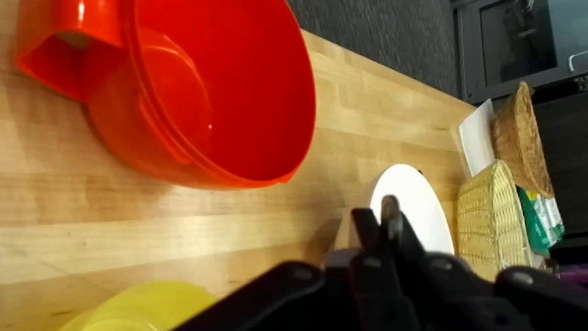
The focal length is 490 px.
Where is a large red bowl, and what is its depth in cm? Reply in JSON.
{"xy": [226, 73], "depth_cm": 34.0}
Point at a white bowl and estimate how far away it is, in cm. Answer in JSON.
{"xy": [420, 210], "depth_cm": 47.3}
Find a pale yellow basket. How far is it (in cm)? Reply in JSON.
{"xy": [481, 213], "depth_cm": 67.7}
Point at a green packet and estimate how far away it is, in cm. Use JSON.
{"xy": [540, 223], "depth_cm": 98.5}
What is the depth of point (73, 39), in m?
0.206
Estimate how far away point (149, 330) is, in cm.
27.9
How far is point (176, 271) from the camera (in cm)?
30.5
